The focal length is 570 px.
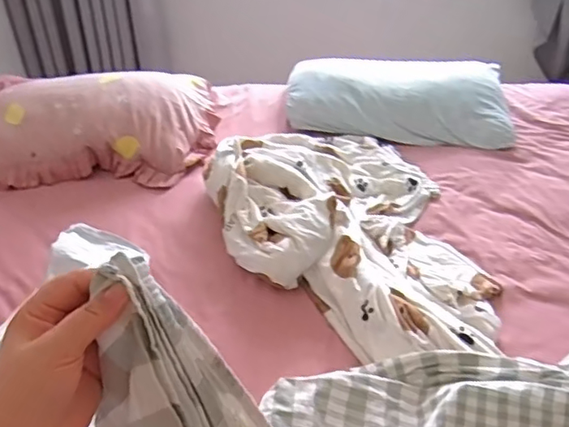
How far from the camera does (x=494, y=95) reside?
1712 mm

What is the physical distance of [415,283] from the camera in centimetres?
117.7

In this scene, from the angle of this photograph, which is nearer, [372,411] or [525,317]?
[372,411]

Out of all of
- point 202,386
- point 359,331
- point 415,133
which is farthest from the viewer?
point 415,133

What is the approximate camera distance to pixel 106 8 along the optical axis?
2302 millimetres

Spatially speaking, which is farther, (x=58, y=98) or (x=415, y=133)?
(x=415, y=133)

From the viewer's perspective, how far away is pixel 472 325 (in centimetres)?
104.7

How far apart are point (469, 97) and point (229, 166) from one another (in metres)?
0.804

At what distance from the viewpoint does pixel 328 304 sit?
1.137m

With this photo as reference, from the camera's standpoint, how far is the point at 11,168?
4.642 feet

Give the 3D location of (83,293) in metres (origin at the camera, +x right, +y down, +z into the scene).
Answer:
(-0.130, 0.052, 0.365)

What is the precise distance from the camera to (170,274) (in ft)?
4.003

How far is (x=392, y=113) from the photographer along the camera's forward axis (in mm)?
1654

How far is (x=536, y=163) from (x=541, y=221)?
25.5cm

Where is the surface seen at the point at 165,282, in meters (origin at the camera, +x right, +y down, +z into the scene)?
(-0.253, 0.146, 1.206)

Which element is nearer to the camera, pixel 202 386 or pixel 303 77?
pixel 202 386

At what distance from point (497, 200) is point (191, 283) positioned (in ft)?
2.638

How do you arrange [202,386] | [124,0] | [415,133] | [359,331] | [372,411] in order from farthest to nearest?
[124,0] > [415,133] > [359,331] > [372,411] > [202,386]

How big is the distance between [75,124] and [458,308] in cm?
101.9

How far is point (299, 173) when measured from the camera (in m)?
1.321

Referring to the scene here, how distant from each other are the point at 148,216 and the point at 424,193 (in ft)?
2.256

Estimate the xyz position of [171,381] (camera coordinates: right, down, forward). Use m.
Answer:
(-0.072, 0.107, 0.360)

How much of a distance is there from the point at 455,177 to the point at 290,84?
1.867ft
